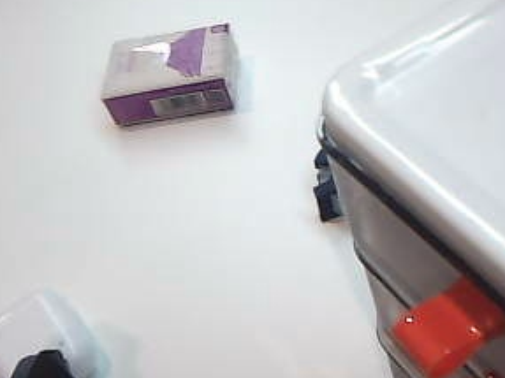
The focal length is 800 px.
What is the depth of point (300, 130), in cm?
45.2
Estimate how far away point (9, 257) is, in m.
0.435
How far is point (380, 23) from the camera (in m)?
0.502
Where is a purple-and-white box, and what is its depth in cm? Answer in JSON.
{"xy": [171, 79], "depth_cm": 46.3}
